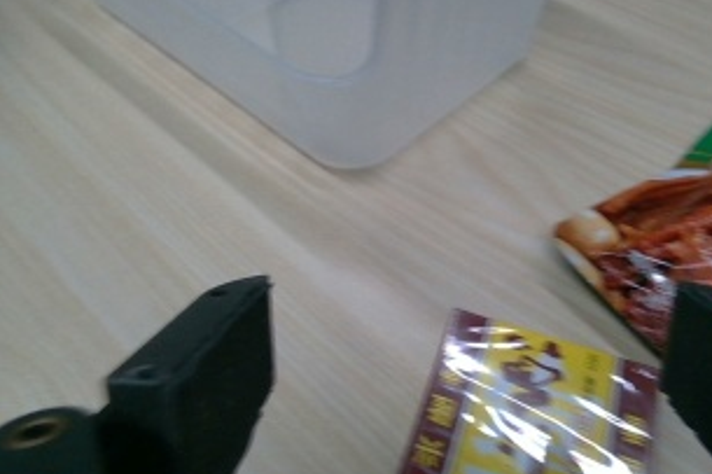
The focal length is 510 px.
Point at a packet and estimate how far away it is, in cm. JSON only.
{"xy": [526, 465], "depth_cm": 13.4}
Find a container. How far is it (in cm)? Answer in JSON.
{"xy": [372, 78], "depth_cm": 16.0}
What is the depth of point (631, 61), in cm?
25.5
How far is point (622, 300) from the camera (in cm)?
16.4
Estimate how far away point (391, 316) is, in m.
0.170
